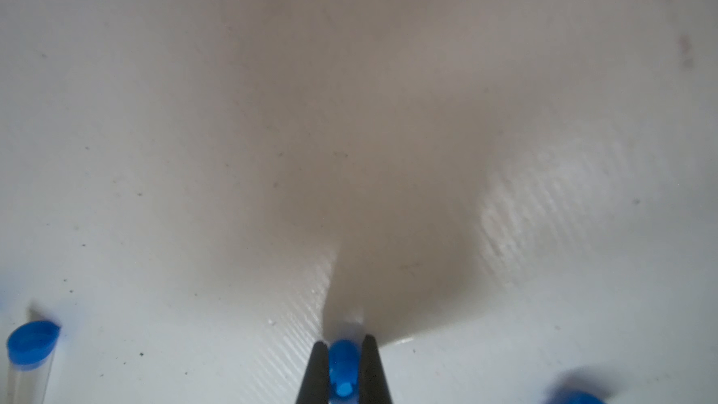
From the camera's view, which way, right or left, would the gripper need to slide to meet the test tube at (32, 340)?
[1] right
[2] left

2

If this photo were mirrored by mistake, on which side of the blue stopper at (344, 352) would the test tube appear, left or right?
[1] left
[2] right

2

